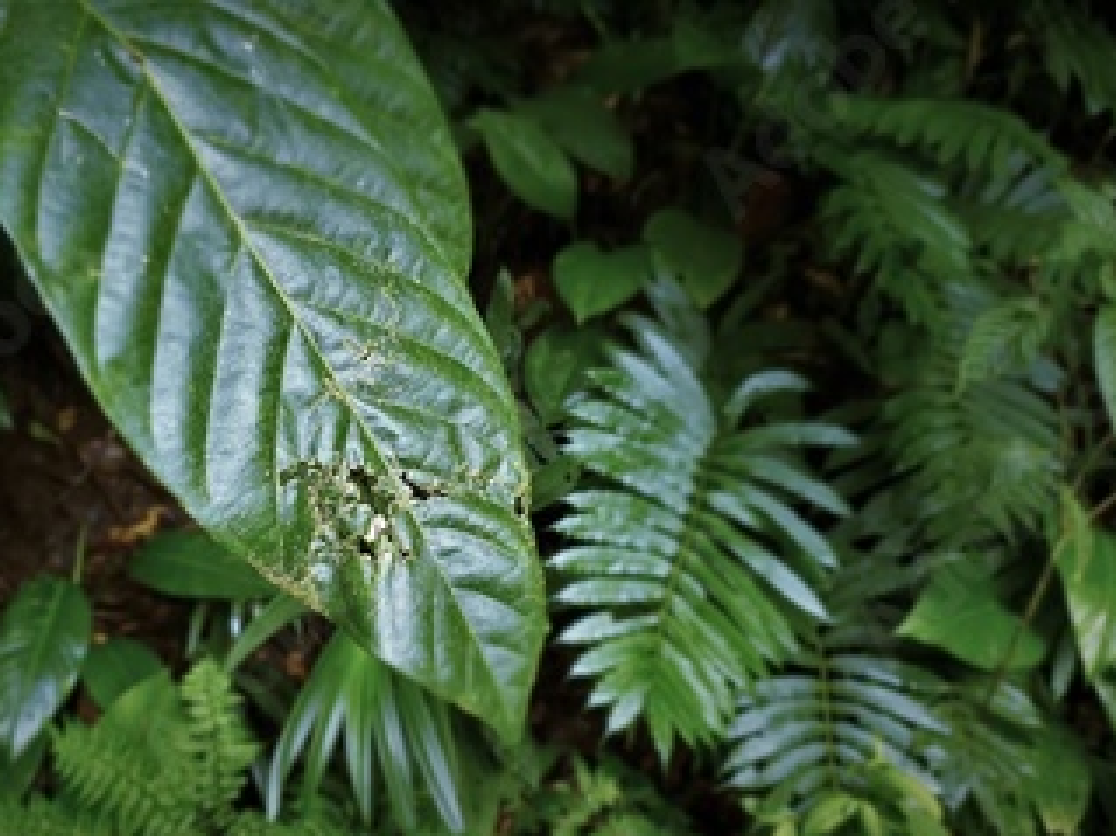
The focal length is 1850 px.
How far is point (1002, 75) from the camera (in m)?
1.57
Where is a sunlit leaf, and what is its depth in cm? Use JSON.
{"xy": [1114, 596], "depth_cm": 127.6}
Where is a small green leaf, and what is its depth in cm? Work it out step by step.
Location: (36, 659)
Endpoints: (8, 753), (61, 578)
Size in the image = √((61 - 8)² + (753 - 578)²) = 183 px
Real size ≈ 13.0 cm
Distance from the camera = focal length × real size / size in the image = 1850 × 13.0 / 183 = 131.4 cm
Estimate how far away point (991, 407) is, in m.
1.37
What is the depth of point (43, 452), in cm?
149.0
